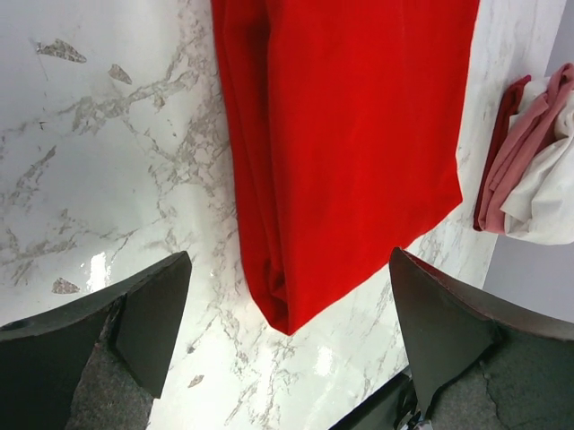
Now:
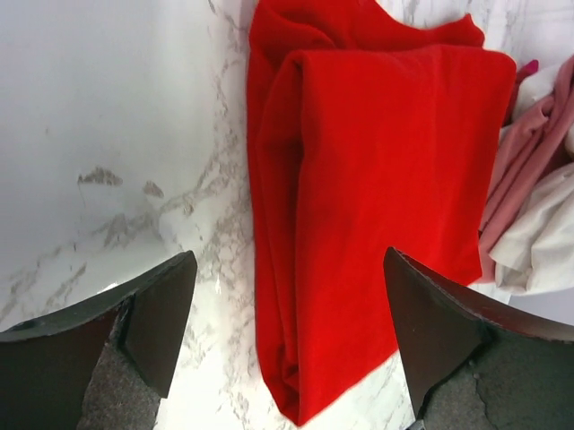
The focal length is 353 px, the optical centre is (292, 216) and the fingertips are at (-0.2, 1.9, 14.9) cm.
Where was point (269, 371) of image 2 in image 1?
[256, 287]
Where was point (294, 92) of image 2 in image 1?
out of view
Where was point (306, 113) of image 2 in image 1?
out of view
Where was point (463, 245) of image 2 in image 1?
[443, 170]
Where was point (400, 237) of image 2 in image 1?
[376, 148]
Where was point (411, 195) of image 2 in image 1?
[384, 101]
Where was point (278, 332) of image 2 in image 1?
[263, 247]
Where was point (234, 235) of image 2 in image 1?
[209, 137]
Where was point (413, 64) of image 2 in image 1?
out of view
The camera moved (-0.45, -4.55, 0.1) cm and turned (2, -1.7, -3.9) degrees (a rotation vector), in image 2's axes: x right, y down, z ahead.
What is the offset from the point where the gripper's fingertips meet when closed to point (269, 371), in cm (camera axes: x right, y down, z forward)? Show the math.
Match in image 1: (256, 287)
Lens distortion: small
With the camera's turn undone = (256, 287) rotated by (-2, 1.7, 3.9) degrees = (261, 297)
Shift in y = 297 − 371 = -74 px
Pixels from centre = 297 − 216 = 81 px
Depth = (focal length × move down − pixels from centre × move ahead) ÷ shift = (353 × (-4.55) − 81 × 0.1) ÷ (-74) = (-1606.15 − 8.1) ÷ (-74) = -1614.25 ÷ (-74) = 21.8 cm
Right of the camera = (x − centre x) × depth ÷ focal length = (269 − 292) × 21.8 ÷ 353 = -1.4 cm
Down from the camera = (y − centre y) × depth ÷ focal length = (371 − 216) × 21.8 ÷ 353 = 9.6 cm
From the fingertips = (right, down, depth) − fingertips = (-1.4, 9.6, 21.8) − (-0.2, 1.9, 14.9) = (-1.2, 7.7, 6.9) cm
Would closing now pinch that exact spot? no
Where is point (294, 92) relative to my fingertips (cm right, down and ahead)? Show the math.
Match in image 1: out of view, so can't triangulate
Depth by eye ≈ 13.5 cm
Right of the camera = (x − centre x) × depth ÷ focal length = (294 − 292) × 13.5 ÷ 353 = 0.1 cm
Down from the camera = (y − centre y) × depth ÷ focal length = (92 − 216) × 13.5 ÷ 353 = -4.7 cm
From the fingertips = (right, down, depth) − fingertips = (0.1, -4.7, 13.5) − (-0.2, 1.9, 14.9) = (0.3, -6.6, -1.4) cm
Would closing now pinch that exact spot? no
